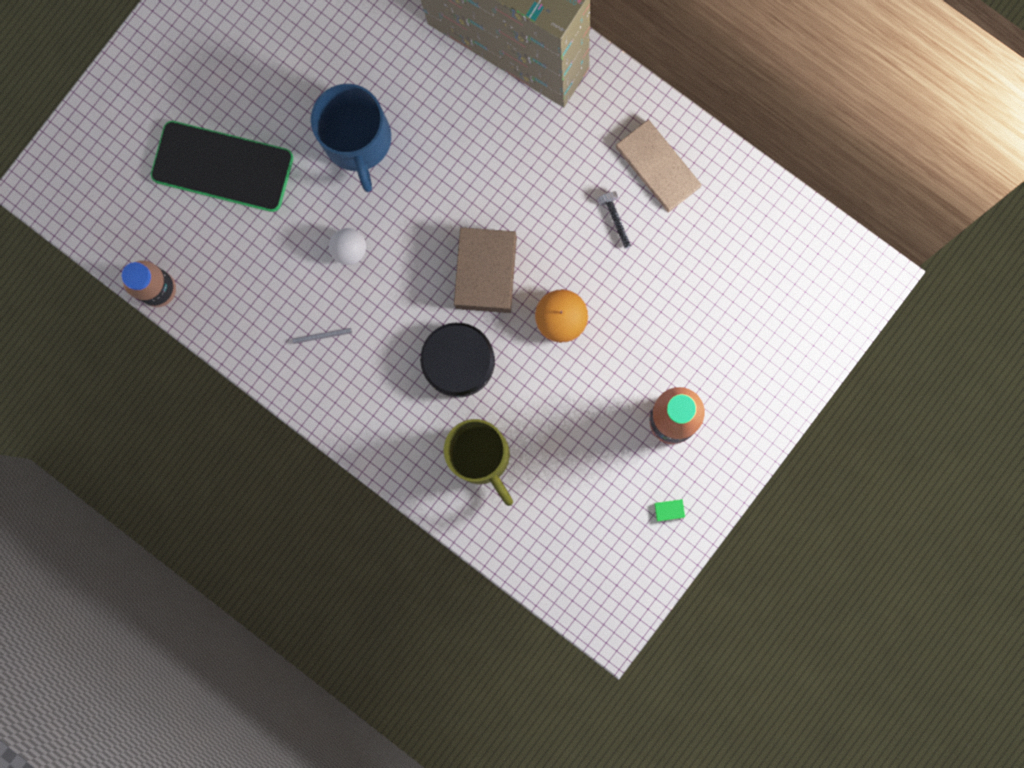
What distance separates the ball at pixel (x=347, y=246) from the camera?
6.7 ft
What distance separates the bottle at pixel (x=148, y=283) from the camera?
6.5 ft
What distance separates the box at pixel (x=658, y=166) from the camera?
6.7 ft
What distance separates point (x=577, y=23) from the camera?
6.0 ft
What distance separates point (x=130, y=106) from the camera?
6.9 ft
